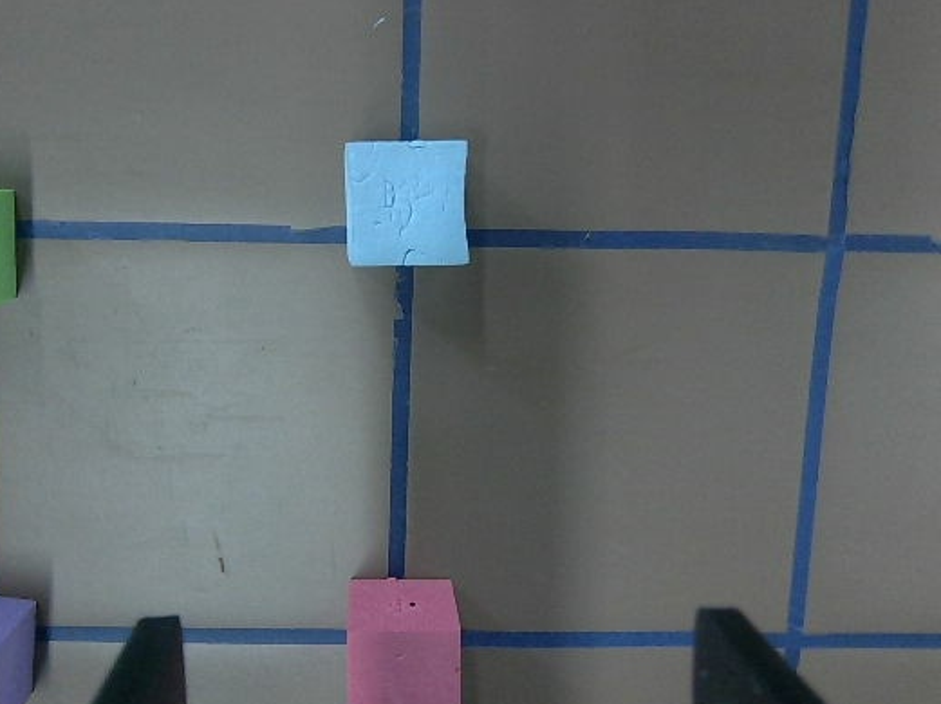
1. I'm about to grab the block at (405, 183). How wide is it, in mm?
54 mm
2. Compute the depth of the block at (405, 183) in camera coordinates. I need it in mm.
394 mm
